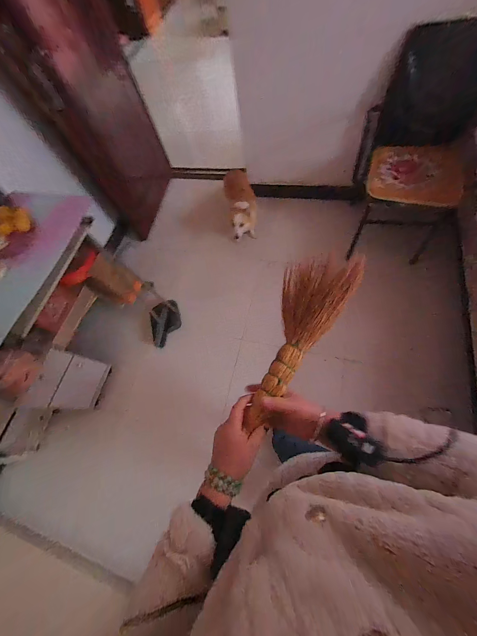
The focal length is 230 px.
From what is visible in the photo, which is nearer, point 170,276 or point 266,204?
point 266,204

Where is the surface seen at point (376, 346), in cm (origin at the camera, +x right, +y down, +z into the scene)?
(80.3, 16.5, 135.5)

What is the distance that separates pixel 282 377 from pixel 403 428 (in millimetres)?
181

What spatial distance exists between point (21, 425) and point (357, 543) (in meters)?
1.774

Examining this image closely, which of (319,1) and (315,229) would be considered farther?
(315,229)

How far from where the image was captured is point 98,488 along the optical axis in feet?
4.717

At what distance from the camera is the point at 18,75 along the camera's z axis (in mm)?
1003

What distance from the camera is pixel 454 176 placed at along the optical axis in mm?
1194

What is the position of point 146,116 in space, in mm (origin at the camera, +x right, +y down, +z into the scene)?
(-650, -1421, 1642)

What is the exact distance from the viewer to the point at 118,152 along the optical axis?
59.78 inches

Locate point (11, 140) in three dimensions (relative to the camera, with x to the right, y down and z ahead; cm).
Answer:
(-112.8, -88.1, 115.5)

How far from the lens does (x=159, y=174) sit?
1816 millimetres

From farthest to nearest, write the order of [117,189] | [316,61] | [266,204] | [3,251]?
[266,204] → [117,189] → [316,61] → [3,251]

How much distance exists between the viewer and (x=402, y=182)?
122.3cm

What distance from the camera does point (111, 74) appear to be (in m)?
1.360

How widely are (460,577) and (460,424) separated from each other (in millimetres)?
1325

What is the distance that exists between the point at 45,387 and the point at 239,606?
1405mm

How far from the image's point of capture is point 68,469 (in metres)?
1.389

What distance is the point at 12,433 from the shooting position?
4.318ft

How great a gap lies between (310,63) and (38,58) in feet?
4.131

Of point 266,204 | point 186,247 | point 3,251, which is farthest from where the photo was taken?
point 186,247

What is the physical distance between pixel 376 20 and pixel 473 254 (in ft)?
3.970
